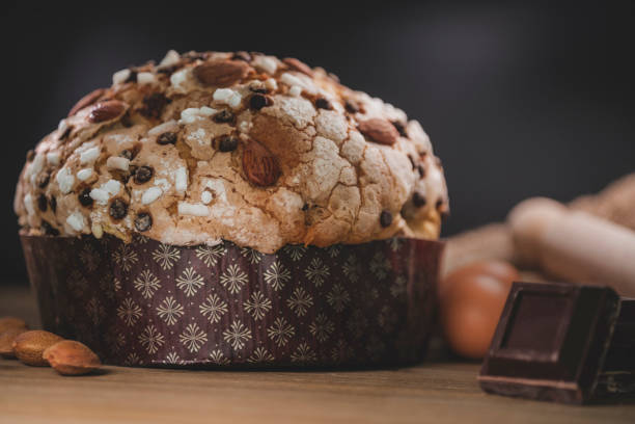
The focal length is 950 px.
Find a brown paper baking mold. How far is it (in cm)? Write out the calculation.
Pixel: (239, 300)
Opposite edges: (36, 291), (435, 307)
Span in pixels = sqrt((435 - 36)^2 + (307 - 291)^2) = 399 px
Actual span ≈ 15.7 cm
Depth = focal length * actual span / span in pixels = 950 * 15.7 / 399 = 37.4 cm
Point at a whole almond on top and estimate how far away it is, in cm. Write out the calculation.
Pixel: (221, 72)
Opposite edges: (194, 74), (250, 69)
Span in pixels = sqrt((250 - 194)^2 + (74 - 69)^2) = 56 px
Actual span ≈ 2.3 cm
Depth = focal length * actual span / span in pixels = 950 * 2.3 / 56 = 39.0 cm
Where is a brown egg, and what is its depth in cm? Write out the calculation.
Pixel: (474, 305)
Opposite edges: (457, 352), (491, 261)
Span in pixels = sqrt((491 - 457)^2 + (352 - 261)^2) = 97 px
Actual span ≈ 4.6 cm
Depth = focal length * actual span / span in pixels = 950 * 4.6 / 97 = 45.1 cm
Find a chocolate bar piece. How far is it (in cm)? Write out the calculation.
Pixel: (561, 343)
Opposite edges: (487, 355), (634, 335)
Span in pixels = sqrt((634 - 487)^2 + (355 - 335)^2) = 148 px
Actual span ≈ 5.1 cm
Depth = focal length * actual span / span in pixels = 950 * 5.1 / 148 = 32.7 cm
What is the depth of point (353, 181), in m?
0.375
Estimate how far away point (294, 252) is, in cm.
37.0
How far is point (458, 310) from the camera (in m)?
0.450
